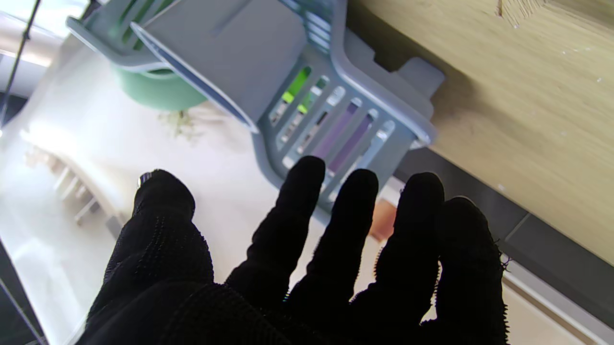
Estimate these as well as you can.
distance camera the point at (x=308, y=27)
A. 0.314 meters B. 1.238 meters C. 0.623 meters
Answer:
A. 0.314 meters
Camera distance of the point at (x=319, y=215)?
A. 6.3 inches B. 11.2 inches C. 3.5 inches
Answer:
B. 11.2 inches
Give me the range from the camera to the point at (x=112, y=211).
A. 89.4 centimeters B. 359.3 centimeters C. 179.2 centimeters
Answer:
A. 89.4 centimeters
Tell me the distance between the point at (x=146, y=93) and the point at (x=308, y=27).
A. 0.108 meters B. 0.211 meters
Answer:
B. 0.211 meters
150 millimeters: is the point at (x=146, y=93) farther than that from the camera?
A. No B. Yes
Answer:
B. Yes
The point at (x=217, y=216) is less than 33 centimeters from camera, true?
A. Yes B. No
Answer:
B. No
